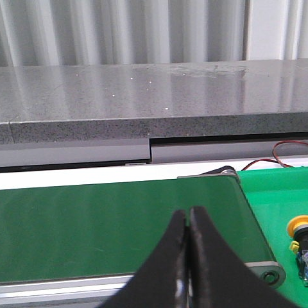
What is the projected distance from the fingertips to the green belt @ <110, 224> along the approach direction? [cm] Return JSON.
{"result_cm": 17.7}
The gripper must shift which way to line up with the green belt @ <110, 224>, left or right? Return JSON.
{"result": "left"}
